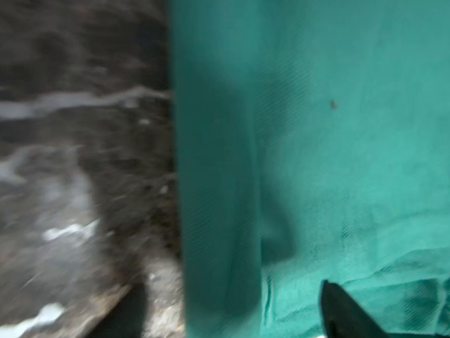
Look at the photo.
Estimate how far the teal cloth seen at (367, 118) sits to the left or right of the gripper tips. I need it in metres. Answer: Right: 0.059 m
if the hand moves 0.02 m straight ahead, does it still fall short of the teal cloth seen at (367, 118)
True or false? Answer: True
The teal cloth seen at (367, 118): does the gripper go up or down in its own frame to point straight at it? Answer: Up
